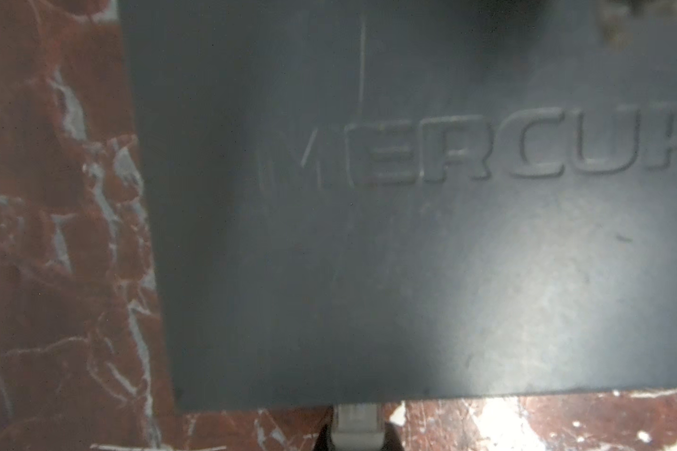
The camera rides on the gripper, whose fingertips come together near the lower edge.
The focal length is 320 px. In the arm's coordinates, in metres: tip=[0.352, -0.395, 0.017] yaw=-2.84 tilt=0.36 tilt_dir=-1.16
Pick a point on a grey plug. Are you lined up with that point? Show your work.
Grey plug: at (356, 432)
Where the gripper would land: (357, 444)
Gap right in the image ~ 0.001 m
Gap up in the image ~ 0.012 m
Image right, in the arm's axes = (cos(yaw), sin(yaw)) = (cos(-2.84), sin(-2.84)) = (-0.955, -0.297)
Image up, in the arm's axes = (-sin(yaw), cos(yaw)) = (0.297, -0.955)
Move = gap right * image right + gap up * image up = 0.001 * (-0.955, -0.297) + 0.012 * (0.297, -0.955) = (0.003, -0.012) m
Target = tip + move = (0.352, -0.395) + (0.003, -0.012) = (0.355, -0.407) m
Distance to move = sqrt(0.003**2 + (-0.012)**2) = 0.012 m
Lined up (within 0.02 m)? 0.012 < 0.02, so yes
